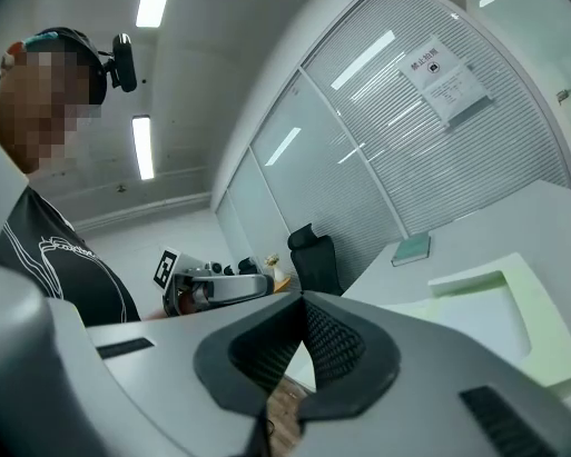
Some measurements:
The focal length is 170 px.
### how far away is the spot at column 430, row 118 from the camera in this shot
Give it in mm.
622 millimetres.

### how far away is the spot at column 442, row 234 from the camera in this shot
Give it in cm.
64.4 centimetres.

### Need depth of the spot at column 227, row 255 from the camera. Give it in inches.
142.3 inches.

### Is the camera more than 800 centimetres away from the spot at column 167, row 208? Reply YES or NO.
NO.

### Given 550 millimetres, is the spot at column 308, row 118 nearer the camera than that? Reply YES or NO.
NO.

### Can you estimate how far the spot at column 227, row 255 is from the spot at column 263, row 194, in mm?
2089 millimetres.

